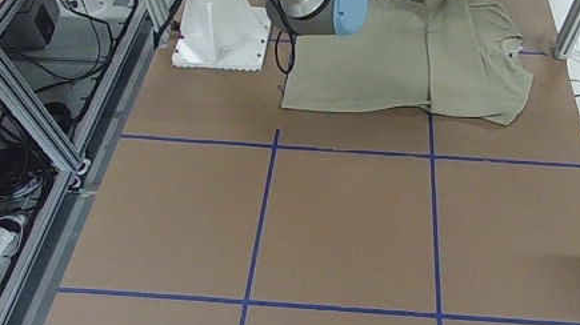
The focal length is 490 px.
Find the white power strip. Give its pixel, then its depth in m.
(0, 239), 1.846 m
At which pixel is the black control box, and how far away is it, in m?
(34, 23), 2.409 m
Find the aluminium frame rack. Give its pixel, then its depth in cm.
(14, 140), 208.9 cm
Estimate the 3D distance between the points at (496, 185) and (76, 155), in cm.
178.8
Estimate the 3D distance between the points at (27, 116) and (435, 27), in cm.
148.9
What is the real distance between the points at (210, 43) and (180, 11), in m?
0.116
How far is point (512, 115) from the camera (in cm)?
130.5
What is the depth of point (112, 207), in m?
1.148
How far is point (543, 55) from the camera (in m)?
1.444
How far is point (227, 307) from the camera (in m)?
1.015
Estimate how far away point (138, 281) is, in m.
1.045
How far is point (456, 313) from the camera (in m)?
1.007
